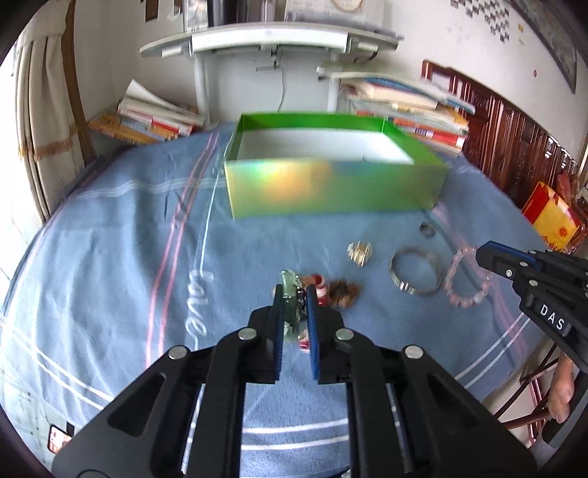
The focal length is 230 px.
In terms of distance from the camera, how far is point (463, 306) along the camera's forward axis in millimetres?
171

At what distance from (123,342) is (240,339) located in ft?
0.516

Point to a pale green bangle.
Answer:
(290,291)

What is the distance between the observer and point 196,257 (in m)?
0.213

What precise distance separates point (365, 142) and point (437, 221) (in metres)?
0.212

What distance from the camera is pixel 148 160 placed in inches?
14.89

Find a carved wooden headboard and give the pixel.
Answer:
[515,136]

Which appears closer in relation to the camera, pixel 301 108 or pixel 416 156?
pixel 416 156

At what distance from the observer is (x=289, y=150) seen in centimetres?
37.5

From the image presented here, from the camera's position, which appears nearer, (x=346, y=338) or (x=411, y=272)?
(x=346, y=338)

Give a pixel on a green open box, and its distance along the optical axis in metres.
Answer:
(330, 183), 0.233 metres

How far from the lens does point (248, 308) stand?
0.177 m

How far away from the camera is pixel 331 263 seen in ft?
0.704

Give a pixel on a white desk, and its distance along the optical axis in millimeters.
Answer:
(271, 40), 245 millimeters

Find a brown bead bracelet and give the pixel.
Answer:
[344, 292]

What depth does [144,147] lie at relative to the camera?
422 millimetres

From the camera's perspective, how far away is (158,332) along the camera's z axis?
0.497 feet

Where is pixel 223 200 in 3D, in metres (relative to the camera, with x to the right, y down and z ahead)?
(-0.091, -0.042, 0.280)

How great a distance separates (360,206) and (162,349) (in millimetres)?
253

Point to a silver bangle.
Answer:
[415,271]

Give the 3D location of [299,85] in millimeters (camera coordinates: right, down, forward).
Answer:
(17, -413, 534)

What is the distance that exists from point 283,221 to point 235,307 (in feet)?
0.374

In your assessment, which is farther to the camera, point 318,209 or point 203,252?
point 318,209
